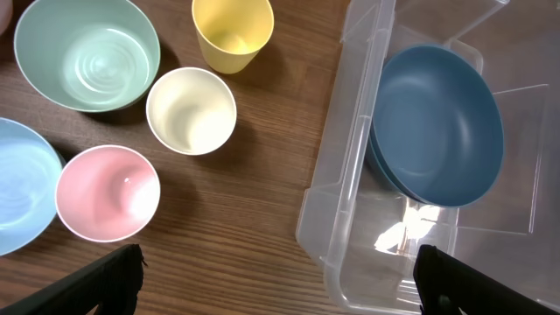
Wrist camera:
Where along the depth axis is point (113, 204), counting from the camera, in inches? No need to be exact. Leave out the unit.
12
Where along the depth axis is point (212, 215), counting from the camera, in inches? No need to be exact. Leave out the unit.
13
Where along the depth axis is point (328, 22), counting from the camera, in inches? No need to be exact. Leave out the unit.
15
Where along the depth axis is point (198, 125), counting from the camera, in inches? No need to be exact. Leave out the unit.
13
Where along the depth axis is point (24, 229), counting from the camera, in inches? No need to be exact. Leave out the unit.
11
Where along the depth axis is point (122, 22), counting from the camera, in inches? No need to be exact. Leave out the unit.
12
